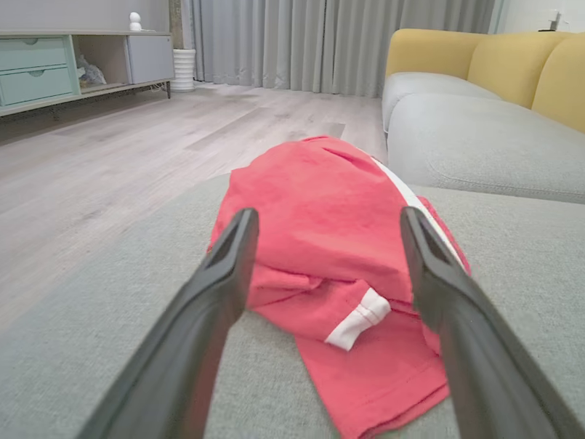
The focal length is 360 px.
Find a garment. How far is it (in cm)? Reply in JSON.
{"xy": [329, 227], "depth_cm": 25.6}
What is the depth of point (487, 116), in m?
1.082
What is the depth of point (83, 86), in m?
2.140
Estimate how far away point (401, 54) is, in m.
2.729
